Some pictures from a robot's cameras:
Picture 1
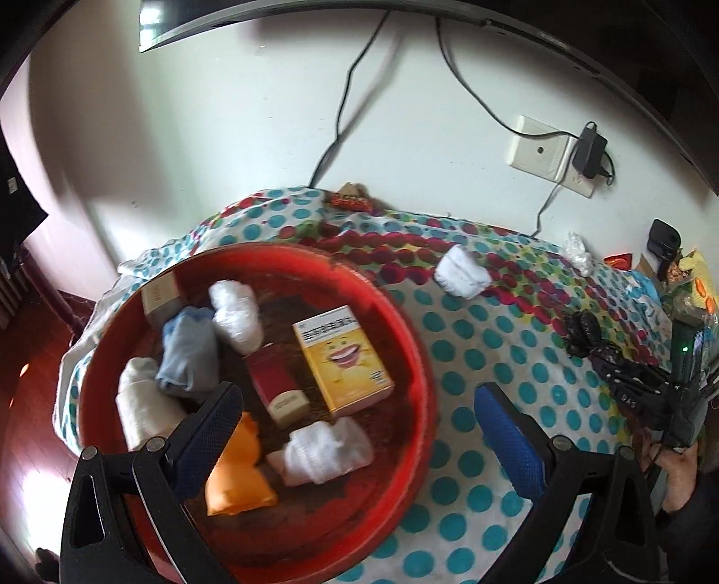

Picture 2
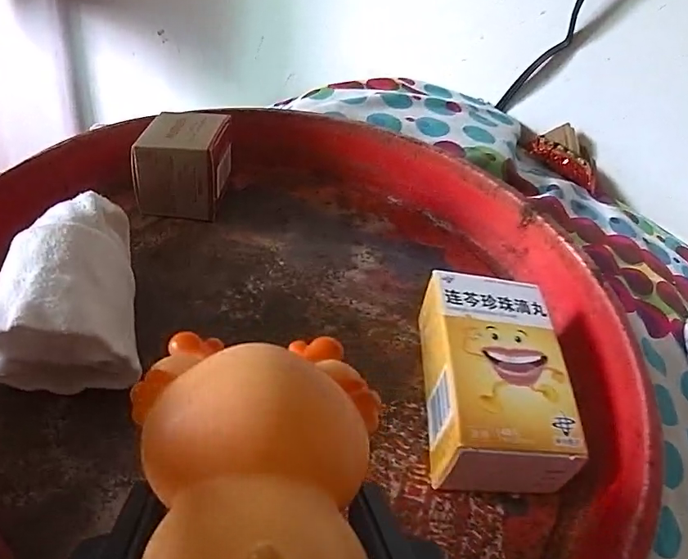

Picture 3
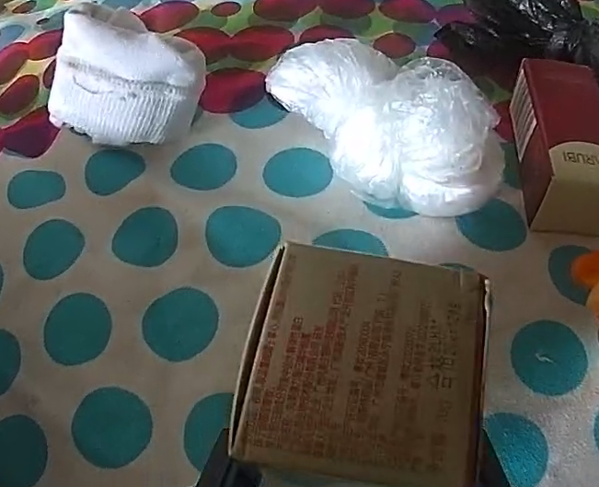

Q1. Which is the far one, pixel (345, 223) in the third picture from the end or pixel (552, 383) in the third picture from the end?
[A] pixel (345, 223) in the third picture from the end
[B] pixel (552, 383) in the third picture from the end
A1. A

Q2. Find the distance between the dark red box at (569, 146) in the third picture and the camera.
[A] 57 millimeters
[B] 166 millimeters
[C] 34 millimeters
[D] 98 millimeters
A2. B

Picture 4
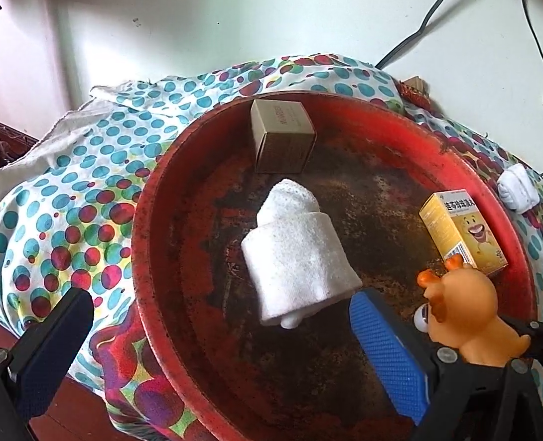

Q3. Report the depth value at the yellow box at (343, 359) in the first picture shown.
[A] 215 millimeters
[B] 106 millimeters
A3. A

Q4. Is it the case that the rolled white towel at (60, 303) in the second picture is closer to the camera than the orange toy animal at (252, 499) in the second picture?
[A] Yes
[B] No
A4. B

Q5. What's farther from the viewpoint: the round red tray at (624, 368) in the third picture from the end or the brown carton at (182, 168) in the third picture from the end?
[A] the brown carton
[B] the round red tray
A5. A

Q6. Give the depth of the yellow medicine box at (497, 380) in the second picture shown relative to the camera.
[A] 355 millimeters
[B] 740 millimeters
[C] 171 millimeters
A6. C

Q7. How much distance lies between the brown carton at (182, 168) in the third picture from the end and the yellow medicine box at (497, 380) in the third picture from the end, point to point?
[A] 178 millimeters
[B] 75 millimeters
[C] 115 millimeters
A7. A

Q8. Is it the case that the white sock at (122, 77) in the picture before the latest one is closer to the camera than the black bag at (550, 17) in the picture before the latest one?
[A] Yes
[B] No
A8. A

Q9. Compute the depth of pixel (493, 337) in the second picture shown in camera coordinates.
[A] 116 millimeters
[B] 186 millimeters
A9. B

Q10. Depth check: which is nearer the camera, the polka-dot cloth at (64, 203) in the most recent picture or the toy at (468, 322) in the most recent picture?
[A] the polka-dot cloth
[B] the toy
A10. B

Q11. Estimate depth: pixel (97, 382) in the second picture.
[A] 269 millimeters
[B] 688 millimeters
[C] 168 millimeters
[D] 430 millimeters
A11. C

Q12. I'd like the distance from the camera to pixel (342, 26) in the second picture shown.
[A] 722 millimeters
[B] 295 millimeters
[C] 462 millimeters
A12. C

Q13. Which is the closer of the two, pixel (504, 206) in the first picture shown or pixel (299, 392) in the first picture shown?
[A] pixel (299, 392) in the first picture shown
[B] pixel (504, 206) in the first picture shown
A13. A

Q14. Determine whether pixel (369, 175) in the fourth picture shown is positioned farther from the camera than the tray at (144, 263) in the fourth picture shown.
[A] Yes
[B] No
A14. A

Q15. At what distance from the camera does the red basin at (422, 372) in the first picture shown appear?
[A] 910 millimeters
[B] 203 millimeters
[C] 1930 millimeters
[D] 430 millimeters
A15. B

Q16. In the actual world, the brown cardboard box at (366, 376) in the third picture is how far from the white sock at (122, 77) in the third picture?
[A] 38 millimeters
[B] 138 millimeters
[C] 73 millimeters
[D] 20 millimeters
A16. B

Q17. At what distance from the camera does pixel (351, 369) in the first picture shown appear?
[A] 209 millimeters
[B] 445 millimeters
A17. A

